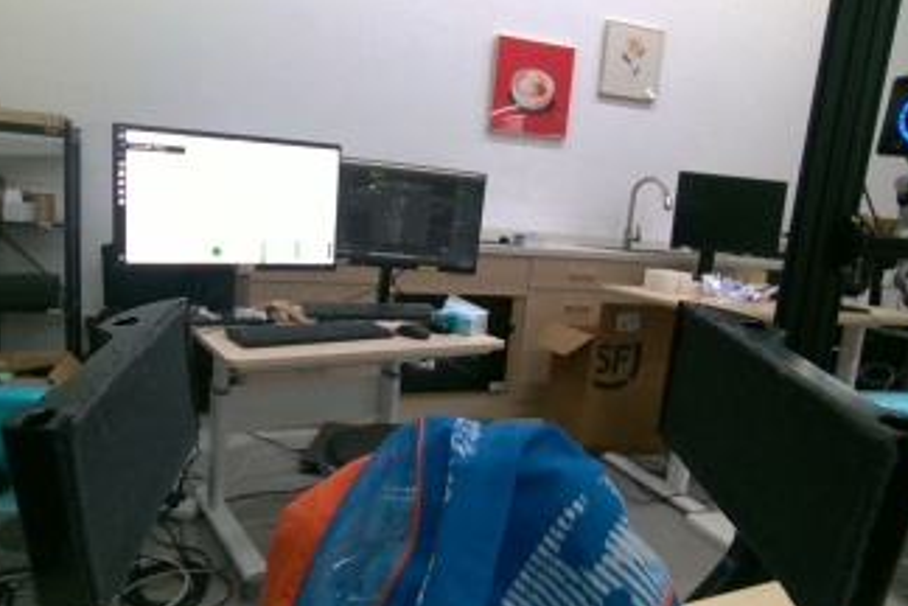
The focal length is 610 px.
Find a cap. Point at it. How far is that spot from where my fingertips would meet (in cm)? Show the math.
Where the fingertips would meet: at (422, 345), depth ≈ 11.4 cm
Cap: at (477, 545), depth ≈ 21.0 cm
Forward = object depth - fingertip depth = 21.0 - 11.4 = 9.6 cm
Right of the fingertips ≈ 2.7 cm
Down from the fingertips ≈ 7.5 cm
Straight-line distance = sqrt(forward^2 + right^2 + down^2) = sqrt(9.6^2 + 2.7^2 + 7.5^2) = 12.5 cm
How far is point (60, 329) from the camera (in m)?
2.800
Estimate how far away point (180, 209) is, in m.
1.571
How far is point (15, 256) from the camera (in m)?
2.746
